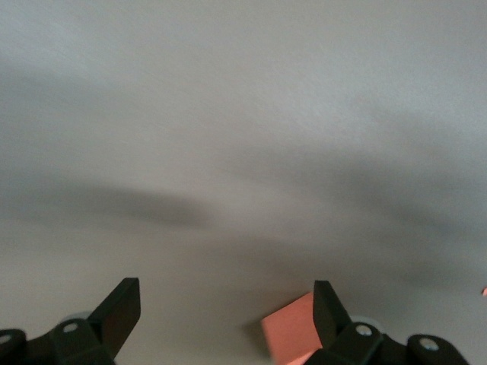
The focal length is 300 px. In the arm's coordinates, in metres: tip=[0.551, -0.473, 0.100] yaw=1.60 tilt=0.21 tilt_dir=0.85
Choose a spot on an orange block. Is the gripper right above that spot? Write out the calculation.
Orange block: at (291, 336)
Spot straight below the gripper: (216, 228)
Gap right in the image ≈ 0.060 m
Gap up in the image ≈ -0.094 m
Image right, in the arm's axes = (cos(yaw), sin(yaw)) = (cos(1.60), sin(1.60)) = (-0.029, 1.000)
Image up, in the arm's axes = (-sin(yaw), cos(yaw)) = (-1.000, -0.029)
Move = gap right * image right + gap up * image up = 0.060 * (-0.029, 1.000) + (-0.094) * (-1.000, -0.029) = (0.092, 0.063) m
Target = tip + move = (0.551, -0.473) + (0.092, 0.063) = (0.643, -0.410) m
Length of the move = sqrt(0.092^2 + 0.063^2) = 0.112 m
Lined up (within 0.02 m)? 0.112 >= 0.02, so no
